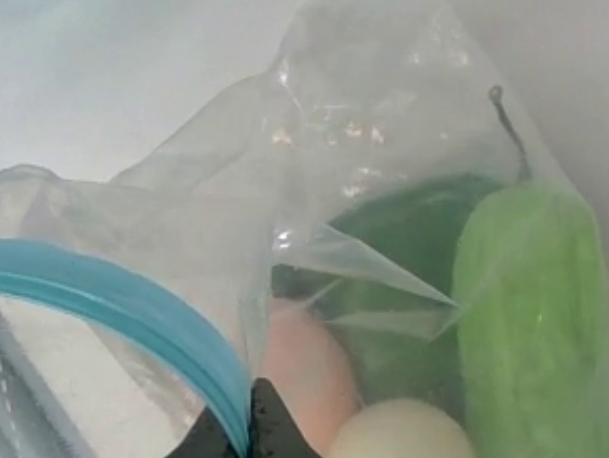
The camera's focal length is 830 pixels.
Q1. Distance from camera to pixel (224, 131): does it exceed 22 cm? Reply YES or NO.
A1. YES

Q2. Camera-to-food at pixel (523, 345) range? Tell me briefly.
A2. 30.4 cm from the camera.

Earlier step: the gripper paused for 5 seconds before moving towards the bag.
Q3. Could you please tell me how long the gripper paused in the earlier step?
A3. The gripper paused for 5 seconds.

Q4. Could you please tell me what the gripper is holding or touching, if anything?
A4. The gripper's dark tips appear to be pinching the blue edge of the clear plastic bag.

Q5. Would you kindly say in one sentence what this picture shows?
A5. The picture shows a close-up of a clear plastic bag with a blue edge, along with several green, pinkish and cream food-like items, on a pale surface.

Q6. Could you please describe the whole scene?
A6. A clear plastic bag with a blue zip-style edge lies open on a pale surface. Inside or beneath the clear plastic are a light green elongated item with a dark stem, a darker green item, and rounded pinkish and cream items that look like produce or eggs. Dark gripper tips are visible at the bottom edge.

